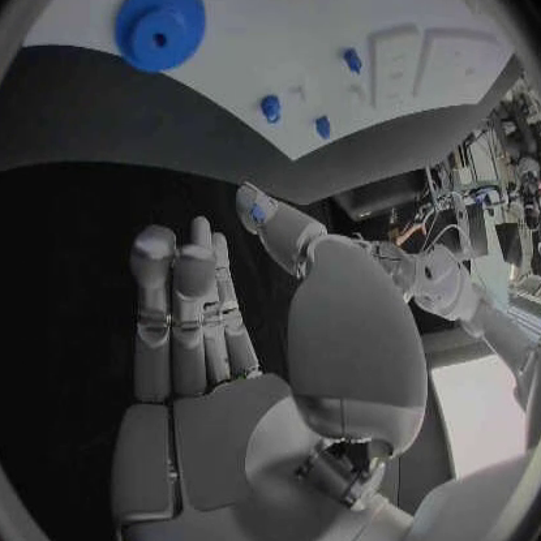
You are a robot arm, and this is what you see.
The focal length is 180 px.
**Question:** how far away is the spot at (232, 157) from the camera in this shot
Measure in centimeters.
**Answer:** 27.4 centimeters, roughly.

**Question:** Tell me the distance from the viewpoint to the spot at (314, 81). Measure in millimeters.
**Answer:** Close to 148 millimeters.

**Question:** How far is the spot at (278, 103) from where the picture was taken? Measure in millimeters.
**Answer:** It's 162 millimeters away.

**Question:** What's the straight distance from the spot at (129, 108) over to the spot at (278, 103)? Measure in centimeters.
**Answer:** They're about 15.5 centimeters apart.

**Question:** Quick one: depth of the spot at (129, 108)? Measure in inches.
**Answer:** Maybe 4.3 inches.

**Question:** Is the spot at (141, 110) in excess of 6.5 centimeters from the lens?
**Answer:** Yes.

